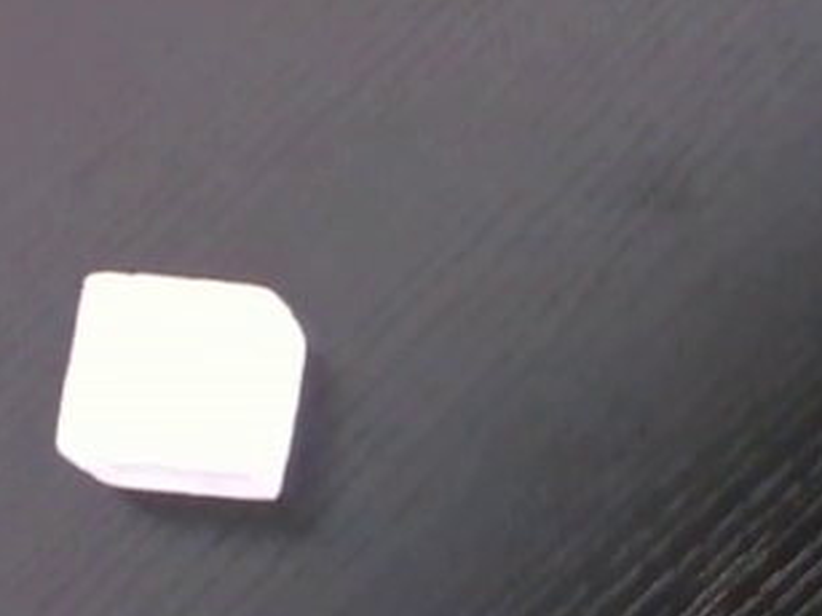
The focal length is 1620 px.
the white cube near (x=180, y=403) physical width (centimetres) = 4.2
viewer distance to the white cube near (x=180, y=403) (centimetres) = 30.1
